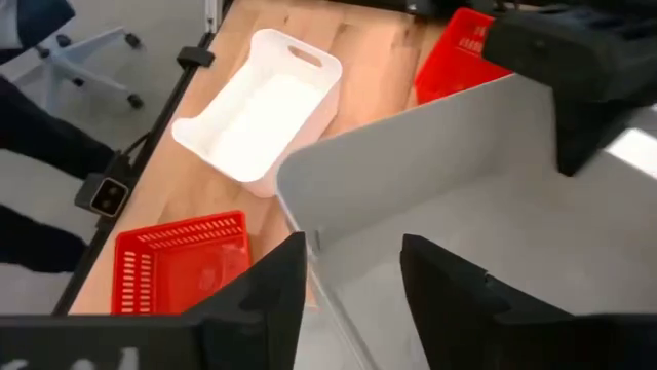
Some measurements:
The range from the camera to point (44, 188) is 140.5cm.
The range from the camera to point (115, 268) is 36.2cm.
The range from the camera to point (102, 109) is 155.1cm.
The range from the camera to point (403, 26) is 53.0cm.
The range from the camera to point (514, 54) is 13.6cm.
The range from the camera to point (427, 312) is 8.6cm.
